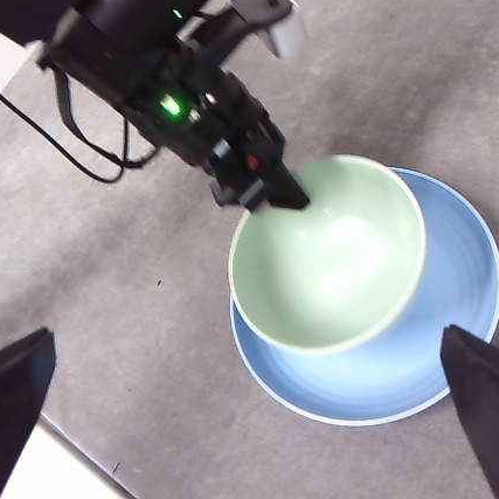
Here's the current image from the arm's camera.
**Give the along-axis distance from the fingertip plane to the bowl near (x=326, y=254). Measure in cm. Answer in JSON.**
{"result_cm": 25.3}

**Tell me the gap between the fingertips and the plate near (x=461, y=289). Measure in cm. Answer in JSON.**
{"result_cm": 28.6}

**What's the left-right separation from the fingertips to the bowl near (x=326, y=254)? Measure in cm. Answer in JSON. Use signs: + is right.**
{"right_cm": 5.9}

